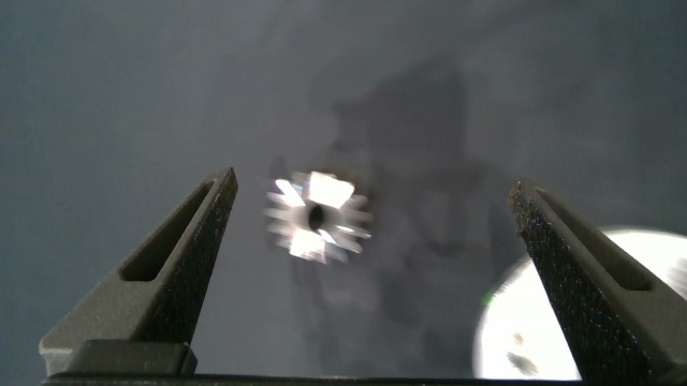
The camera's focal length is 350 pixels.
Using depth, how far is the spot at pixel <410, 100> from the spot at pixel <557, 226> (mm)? My estimate is 92 mm.
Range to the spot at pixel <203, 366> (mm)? 216 mm from the camera.
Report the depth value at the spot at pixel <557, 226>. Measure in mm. 96 mm, roughly.
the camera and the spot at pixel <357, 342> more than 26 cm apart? No
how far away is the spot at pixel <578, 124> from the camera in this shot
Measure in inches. 6.2 in.
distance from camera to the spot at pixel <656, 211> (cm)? 16.2 cm, roughly.
